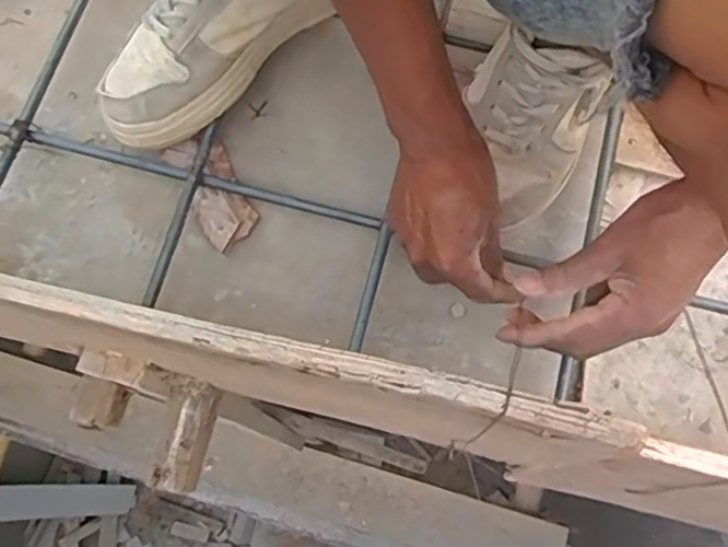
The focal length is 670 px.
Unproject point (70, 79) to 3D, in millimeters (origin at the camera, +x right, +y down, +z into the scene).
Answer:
(-269, -178, 612)

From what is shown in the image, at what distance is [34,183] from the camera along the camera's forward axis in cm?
58.5

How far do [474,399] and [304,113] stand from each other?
33.7 centimetres

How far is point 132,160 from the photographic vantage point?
0.563m

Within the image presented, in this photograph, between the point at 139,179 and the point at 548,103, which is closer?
the point at 548,103

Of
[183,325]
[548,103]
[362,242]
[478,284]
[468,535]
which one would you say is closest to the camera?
[183,325]

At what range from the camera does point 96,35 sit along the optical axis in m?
0.622

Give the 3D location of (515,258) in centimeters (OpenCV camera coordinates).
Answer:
(11.7, -1.1, 51.5)

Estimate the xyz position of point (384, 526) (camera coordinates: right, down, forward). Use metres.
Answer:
(0.068, 0.850, 2.247)

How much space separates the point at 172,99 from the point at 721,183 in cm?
41.6

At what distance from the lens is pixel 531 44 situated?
0.486 meters

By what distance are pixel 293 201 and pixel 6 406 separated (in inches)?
84.68

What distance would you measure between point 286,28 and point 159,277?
0.762ft

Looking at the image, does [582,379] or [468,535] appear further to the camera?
[468,535]

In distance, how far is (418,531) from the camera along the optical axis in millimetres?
2259

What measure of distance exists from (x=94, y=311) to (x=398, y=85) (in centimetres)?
21.5

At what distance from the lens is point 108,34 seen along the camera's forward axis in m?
0.627

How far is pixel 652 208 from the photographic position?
15.22 inches

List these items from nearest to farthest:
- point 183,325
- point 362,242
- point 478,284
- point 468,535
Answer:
1. point 183,325
2. point 478,284
3. point 362,242
4. point 468,535

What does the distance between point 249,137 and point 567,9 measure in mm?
350

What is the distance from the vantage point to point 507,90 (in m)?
0.502

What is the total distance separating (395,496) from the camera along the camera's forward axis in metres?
2.209

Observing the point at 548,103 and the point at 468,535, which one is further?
the point at 468,535
